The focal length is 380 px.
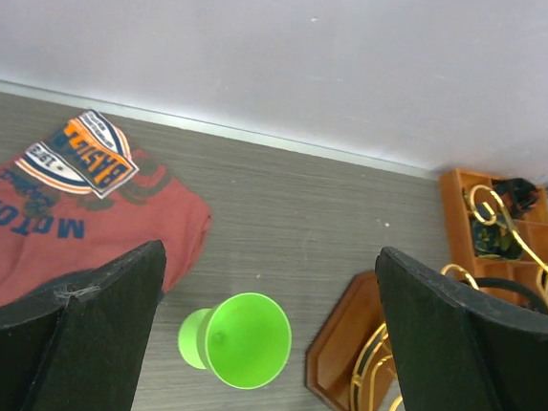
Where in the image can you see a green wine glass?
(245,340)

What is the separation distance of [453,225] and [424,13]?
0.425 meters

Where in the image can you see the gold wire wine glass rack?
[493, 216]

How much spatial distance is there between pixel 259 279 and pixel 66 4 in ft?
1.310

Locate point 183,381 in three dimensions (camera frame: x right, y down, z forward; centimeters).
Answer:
(-11.2, 21.7, 45.8)

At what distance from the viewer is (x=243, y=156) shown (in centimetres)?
58.7

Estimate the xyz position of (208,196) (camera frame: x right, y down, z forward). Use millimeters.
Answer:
(-94, -13, 544)

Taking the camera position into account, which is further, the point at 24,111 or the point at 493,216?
the point at 493,216

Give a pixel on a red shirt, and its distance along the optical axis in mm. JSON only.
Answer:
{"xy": [65, 206], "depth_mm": 451}

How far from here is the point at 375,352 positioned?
542mm

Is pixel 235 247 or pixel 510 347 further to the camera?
pixel 235 247

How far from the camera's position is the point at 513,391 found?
6.5 cm

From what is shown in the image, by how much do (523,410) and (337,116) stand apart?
1.794 feet

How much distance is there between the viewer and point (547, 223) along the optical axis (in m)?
0.776

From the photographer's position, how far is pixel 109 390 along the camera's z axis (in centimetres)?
10.1

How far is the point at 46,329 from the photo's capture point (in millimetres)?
72

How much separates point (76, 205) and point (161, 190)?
10.3cm

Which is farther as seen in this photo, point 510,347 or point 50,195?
point 50,195

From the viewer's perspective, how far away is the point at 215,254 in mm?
522

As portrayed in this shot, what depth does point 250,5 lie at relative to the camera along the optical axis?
0.387 metres
